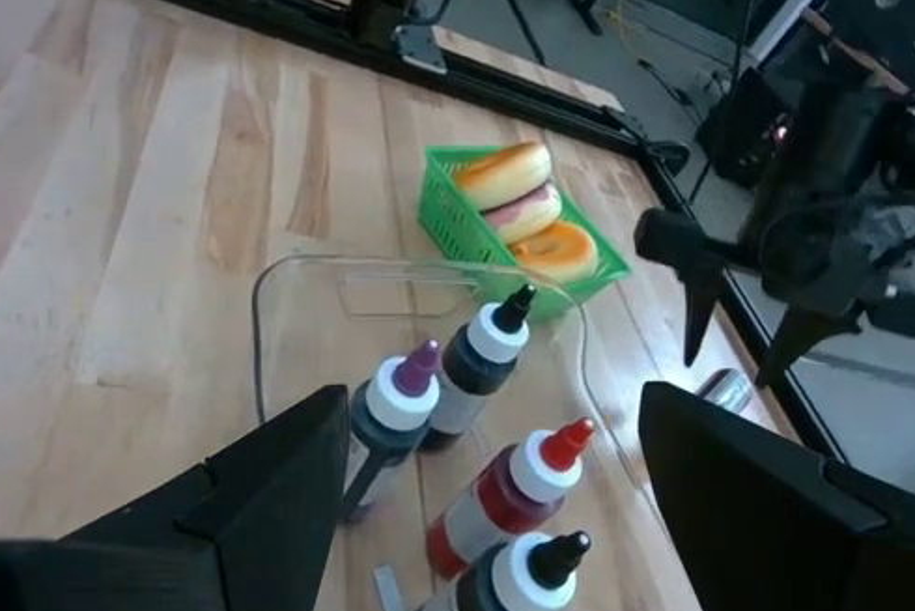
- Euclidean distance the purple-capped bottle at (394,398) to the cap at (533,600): 88 mm
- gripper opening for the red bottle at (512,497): 32 mm
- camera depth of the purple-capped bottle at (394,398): 239 mm
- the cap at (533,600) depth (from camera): 211 mm
